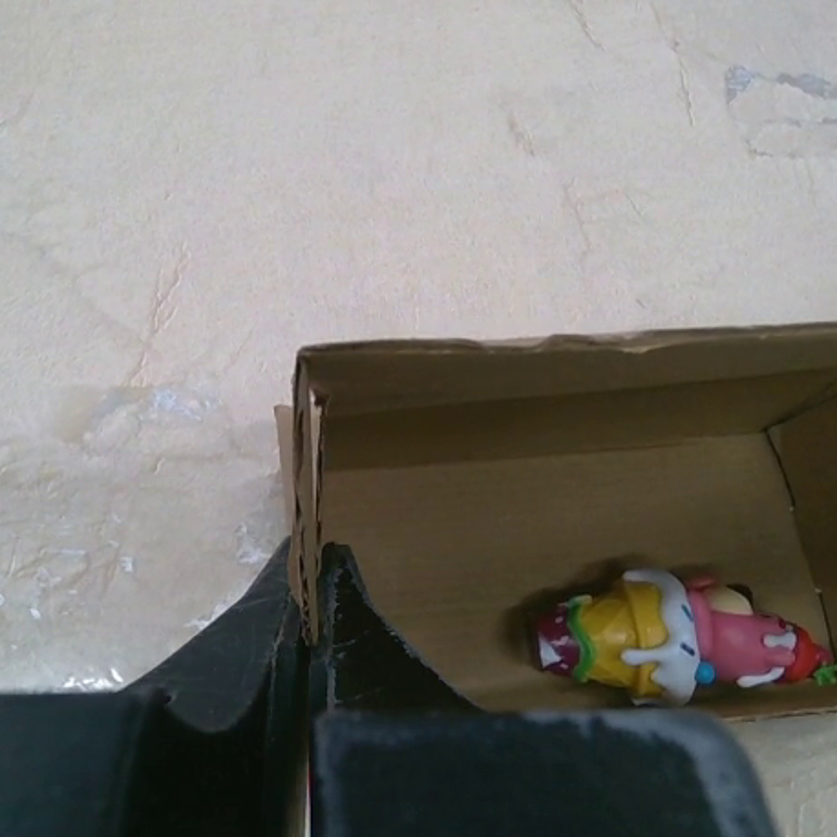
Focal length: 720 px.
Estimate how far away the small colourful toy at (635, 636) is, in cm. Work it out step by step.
Actual size ≈ 7.5 cm
Edge pixels: (536, 636), (810, 636)
Size in pixels = 810 − 536 = 274 px
Distance from the camera = focal length × actual size ÷ size in pixels = 720 × 7.5 ÷ 274 = 19.7 cm
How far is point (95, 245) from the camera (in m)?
0.27
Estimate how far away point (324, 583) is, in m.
0.12
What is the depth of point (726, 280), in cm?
29.2
